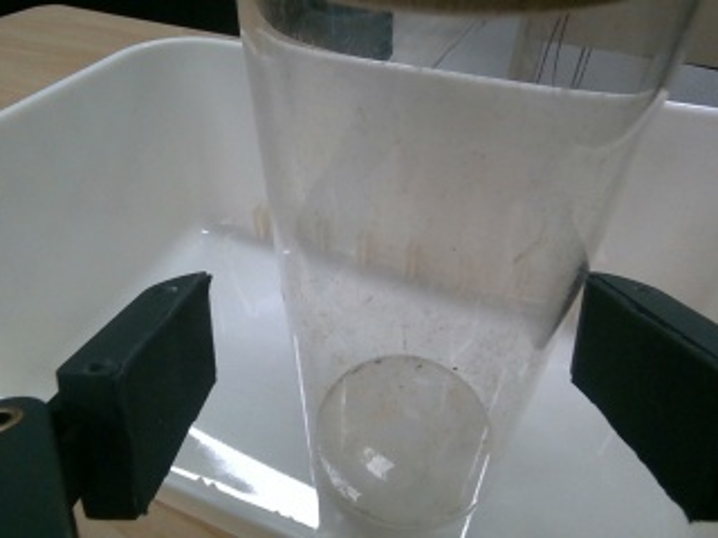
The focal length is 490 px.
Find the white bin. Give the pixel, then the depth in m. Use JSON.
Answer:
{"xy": [48, 178], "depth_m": 0.164}

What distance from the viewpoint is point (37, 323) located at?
0.175 m

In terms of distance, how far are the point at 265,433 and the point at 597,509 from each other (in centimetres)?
11.2

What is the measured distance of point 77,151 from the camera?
0.562 ft

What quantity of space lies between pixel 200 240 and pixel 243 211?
26mm

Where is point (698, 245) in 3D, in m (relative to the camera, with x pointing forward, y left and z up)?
(0.170, -0.118, 0.008)

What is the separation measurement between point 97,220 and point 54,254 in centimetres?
2.1

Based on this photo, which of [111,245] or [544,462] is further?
[111,245]

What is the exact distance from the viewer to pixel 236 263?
23.6cm

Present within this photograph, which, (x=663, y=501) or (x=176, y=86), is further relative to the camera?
(x=176, y=86)

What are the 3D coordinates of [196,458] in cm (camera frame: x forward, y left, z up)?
(16.8, 5.7, -6.6)

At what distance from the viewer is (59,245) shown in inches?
6.90

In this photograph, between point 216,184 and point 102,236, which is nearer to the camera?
point 102,236

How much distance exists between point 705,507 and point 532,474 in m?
0.100

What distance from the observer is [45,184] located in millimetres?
163

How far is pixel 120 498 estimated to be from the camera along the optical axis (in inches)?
2.64

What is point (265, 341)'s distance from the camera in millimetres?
203

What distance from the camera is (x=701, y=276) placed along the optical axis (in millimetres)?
172
